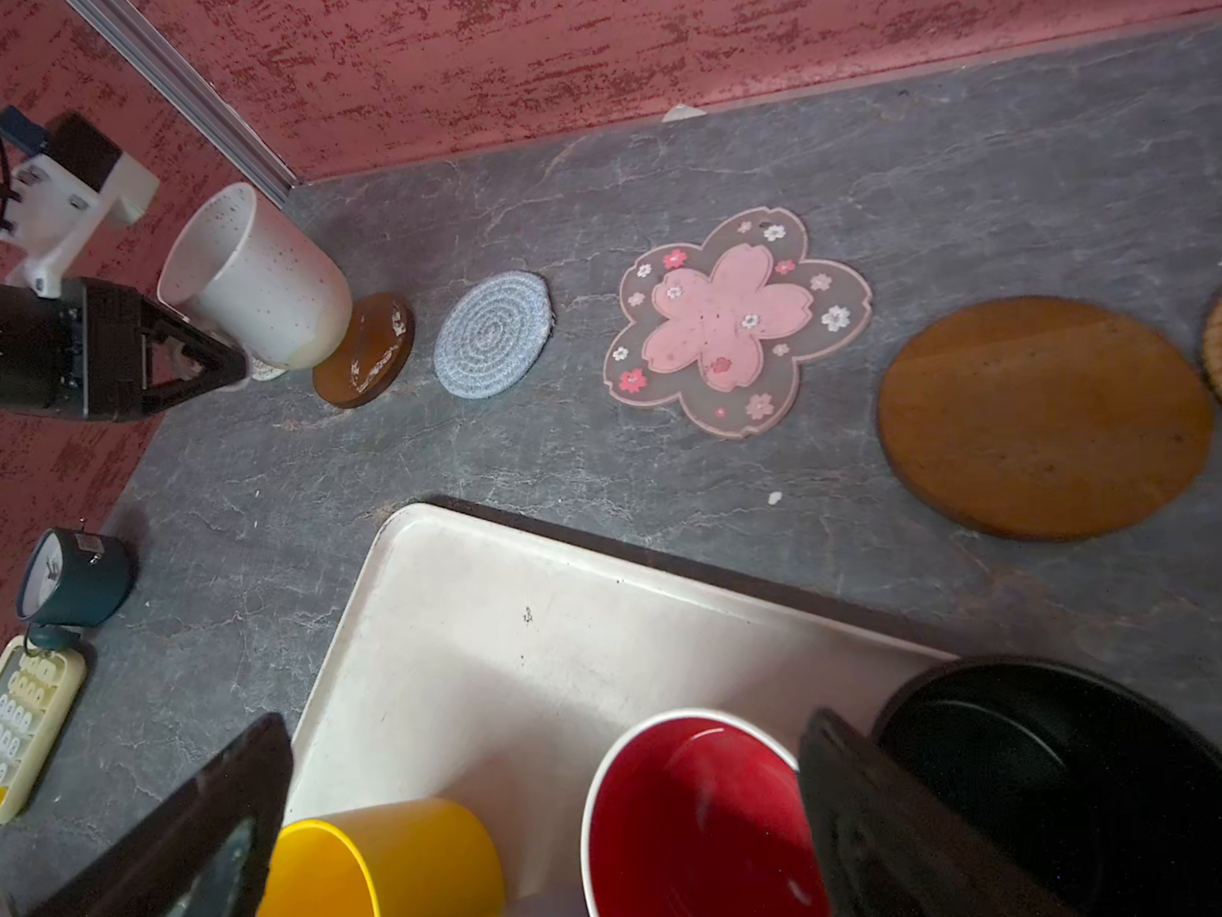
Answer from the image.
230 mm of clearance, enough for the grey woven round? Answer yes or no.
Yes.

Which object lies further away from the lens, the brown coaster located at (1043, 412) or the grey woven round?
As for the brown coaster located at (1043, 412) and the grey woven round, the farther away is the grey woven round.

